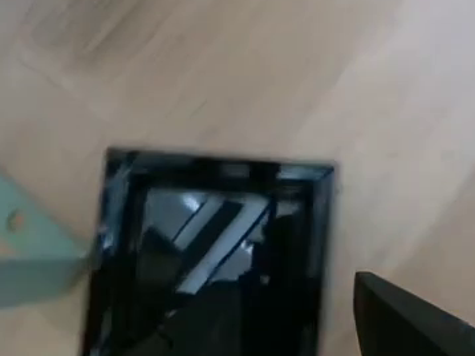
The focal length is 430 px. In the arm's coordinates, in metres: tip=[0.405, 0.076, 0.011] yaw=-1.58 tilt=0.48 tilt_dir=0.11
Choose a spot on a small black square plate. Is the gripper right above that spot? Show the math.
Small black square plate: at (212, 219)
Where the gripper would land: (291, 286)
Offset right in the image ≈ -0.022 m
Offset up in the image ≈ 0.019 m
Image right, in the arm's axes = (cos(yaw), sin(yaw)) = (cos(-1.58), sin(-1.58)) = (-0.009, -1.000)
Image up, in the arm's axes = (-sin(yaw), cos(yaw)) = (1.000, -0.009)
Move = offset right · image right + offset up · image up = -0.022 · (-0.009, -1.000) + 0.019 · (1.000, -0.009) = (0.019, 0.022) m
New position = tip + move = (0.405, 0.076) + (0.019, 0.022) = (0.424, 0.098) m
Length of the move = √(0.019² + 0.022²) = 0.029 m
Lined up (within 0.02 m)? 0.029 ≥ 0.02, so no
